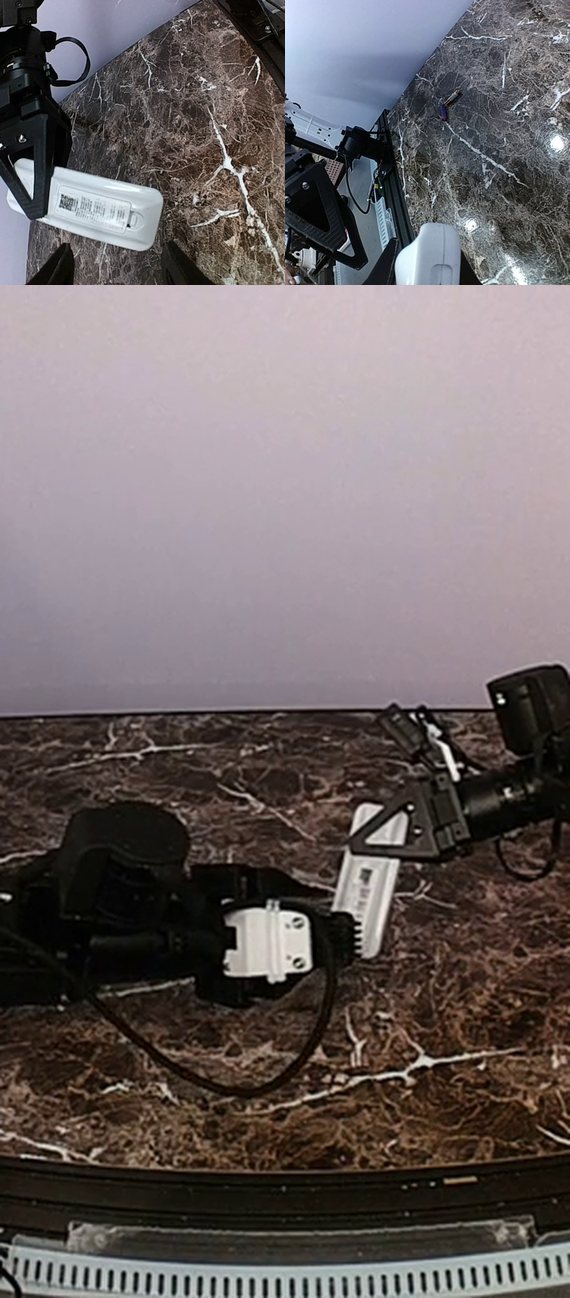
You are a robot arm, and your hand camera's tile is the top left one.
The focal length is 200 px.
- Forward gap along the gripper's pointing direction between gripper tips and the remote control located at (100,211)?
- 0.045 metres
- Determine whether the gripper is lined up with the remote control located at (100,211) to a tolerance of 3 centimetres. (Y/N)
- Y
